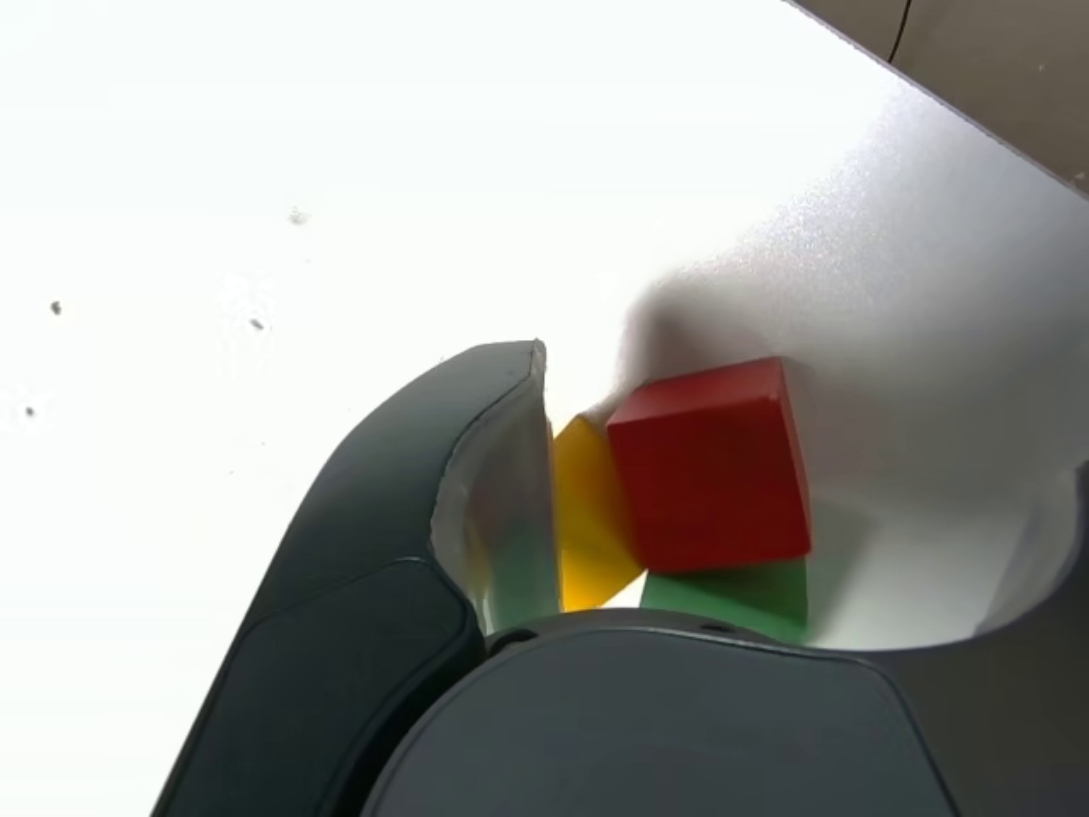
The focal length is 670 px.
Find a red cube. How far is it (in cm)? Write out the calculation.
Pixel: (705, 441)
Opposite edges: (625, 491), (798, 454)
Span in pixels = sqrt((798 - 625)^2 + (491 - 454)^2) = 177 px
Physical span ≈ 4.0 cm
Depth = focal length * physical span / span in pixels = 670 * 4.0 / 177 = 15.1 cm
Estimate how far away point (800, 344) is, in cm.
17.5
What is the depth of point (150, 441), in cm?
27.1
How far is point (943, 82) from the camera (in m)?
0.695
